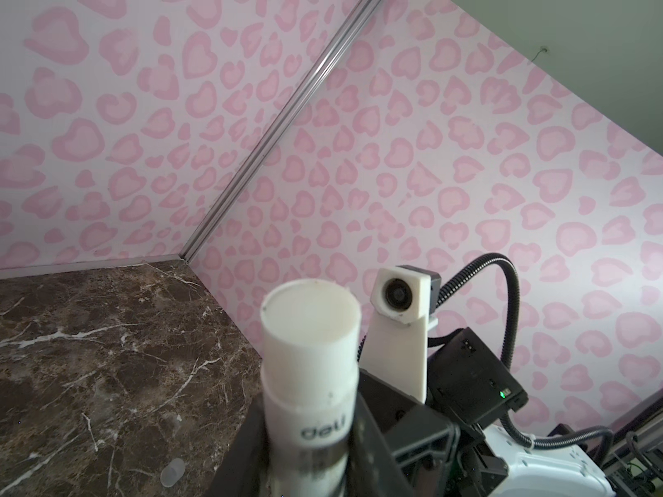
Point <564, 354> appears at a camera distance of 672 mm.
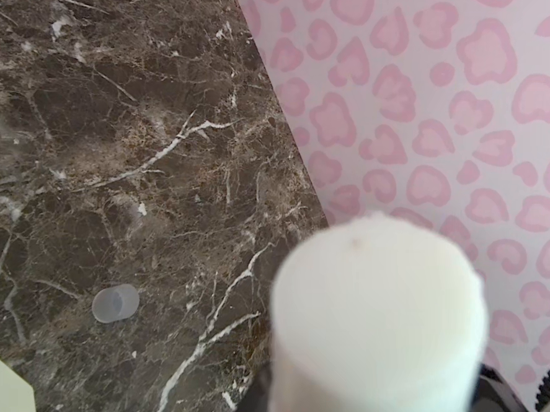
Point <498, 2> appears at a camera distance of 493 mm.
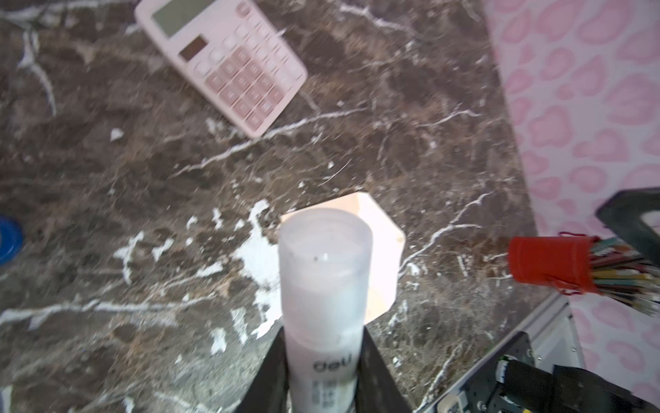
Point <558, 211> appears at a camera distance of 553 mm.
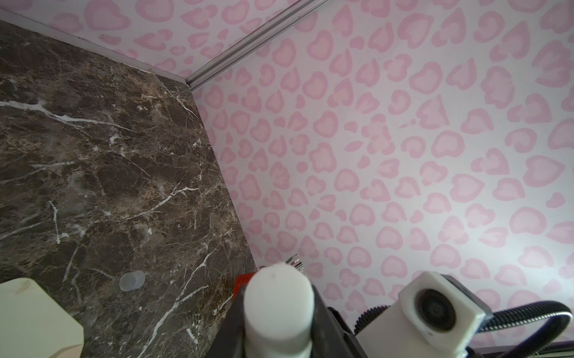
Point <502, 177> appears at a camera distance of 548 mm.
